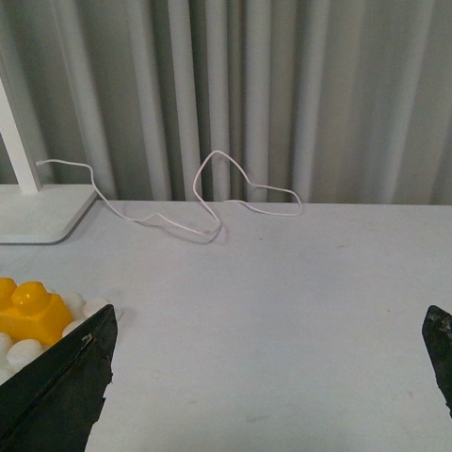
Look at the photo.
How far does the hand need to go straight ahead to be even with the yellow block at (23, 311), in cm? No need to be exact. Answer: Around 16 cm.
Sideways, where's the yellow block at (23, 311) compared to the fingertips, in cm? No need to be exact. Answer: 18 cm to the left.
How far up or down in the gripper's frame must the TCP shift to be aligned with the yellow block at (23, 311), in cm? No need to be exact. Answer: 14 cm down.
